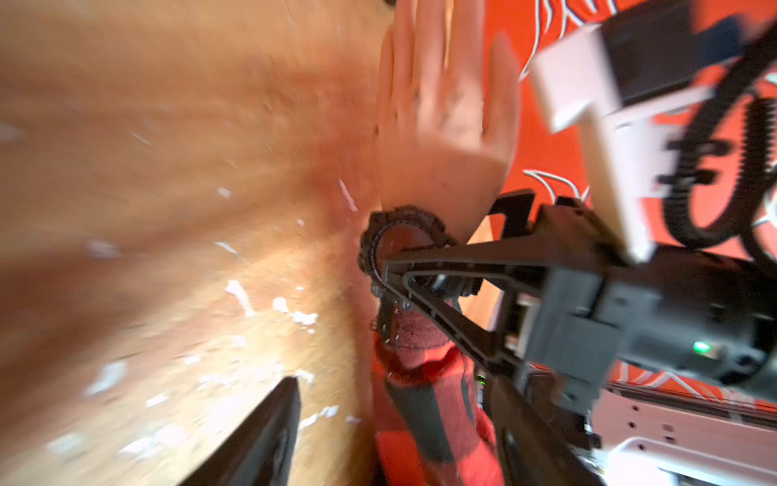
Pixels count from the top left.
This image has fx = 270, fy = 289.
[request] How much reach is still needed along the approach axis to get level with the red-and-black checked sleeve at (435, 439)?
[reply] 1.5 in
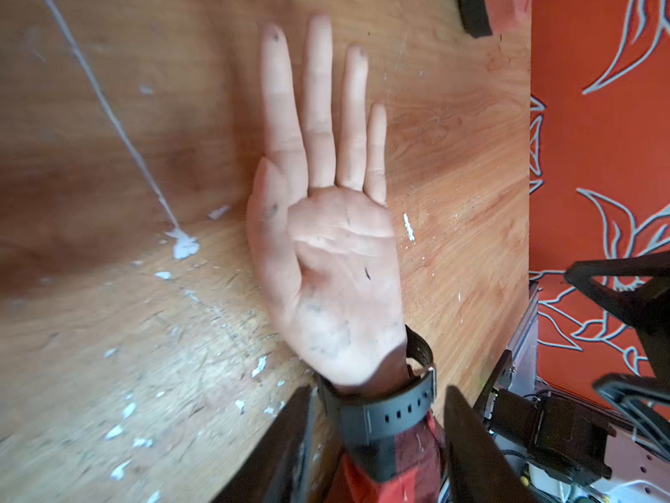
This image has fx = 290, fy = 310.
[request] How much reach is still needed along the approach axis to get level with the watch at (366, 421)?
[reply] 1.3 in
